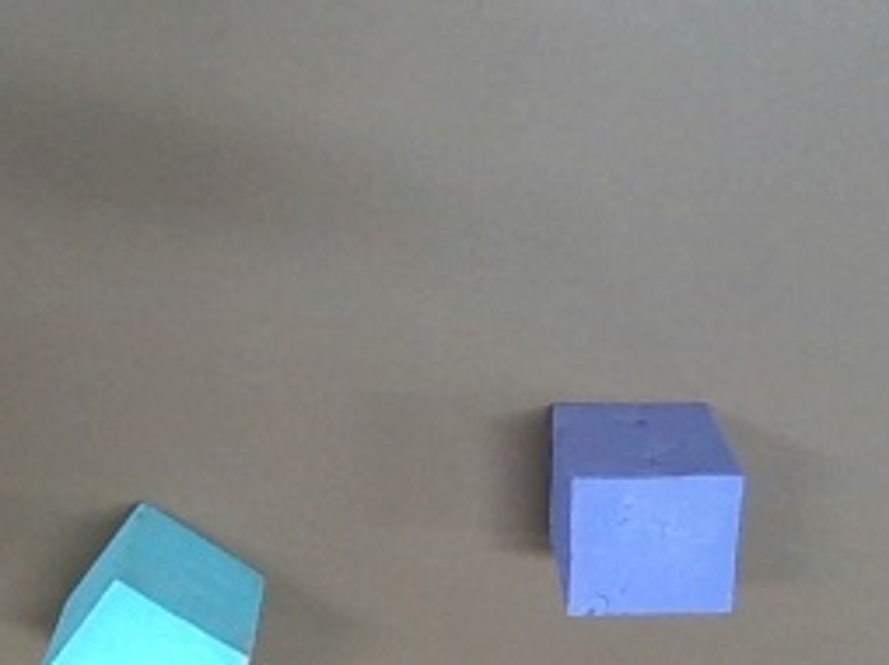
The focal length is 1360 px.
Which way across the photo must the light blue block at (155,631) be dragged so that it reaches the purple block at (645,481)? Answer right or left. right
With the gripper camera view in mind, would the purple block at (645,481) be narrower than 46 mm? No.
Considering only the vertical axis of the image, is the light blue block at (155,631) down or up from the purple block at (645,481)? down
